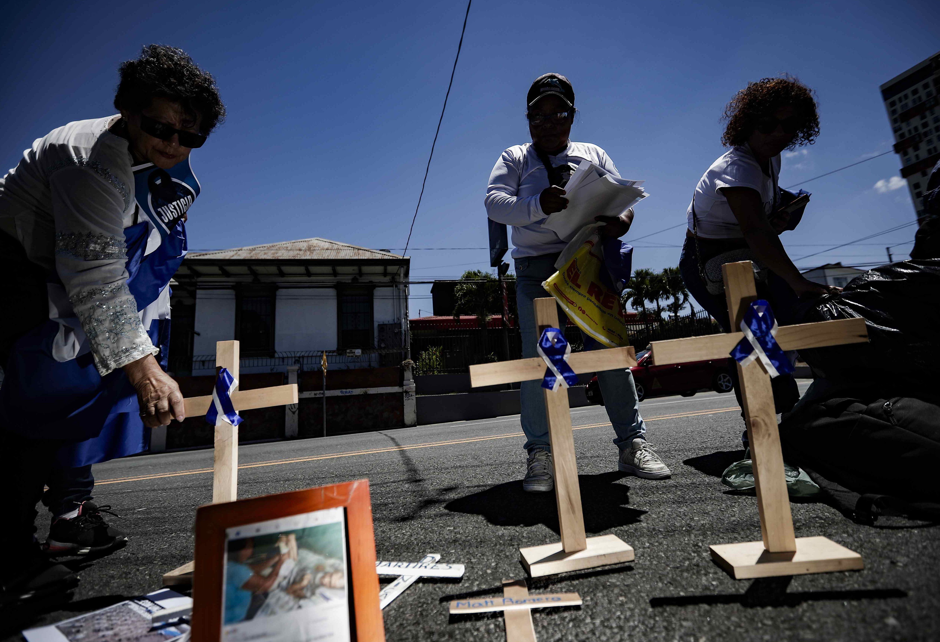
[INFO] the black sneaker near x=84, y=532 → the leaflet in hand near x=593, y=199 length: 1.85 meters
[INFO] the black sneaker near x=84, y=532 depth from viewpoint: 1.46 meters
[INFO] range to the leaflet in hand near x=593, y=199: 1.58 meters
